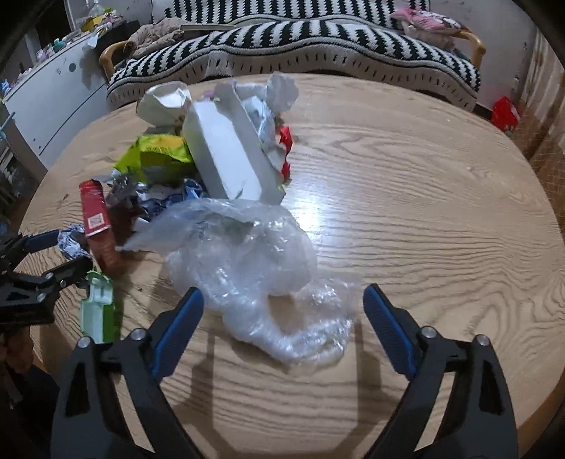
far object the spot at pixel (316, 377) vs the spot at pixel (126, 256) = spot at pixel (126, 256)
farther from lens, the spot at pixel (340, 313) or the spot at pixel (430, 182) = spot at pixel (430, 182)
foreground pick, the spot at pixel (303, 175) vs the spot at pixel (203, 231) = spot at pixel (203, 231)
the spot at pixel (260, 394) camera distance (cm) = 10.8
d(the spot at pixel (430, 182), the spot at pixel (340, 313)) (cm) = 16.0
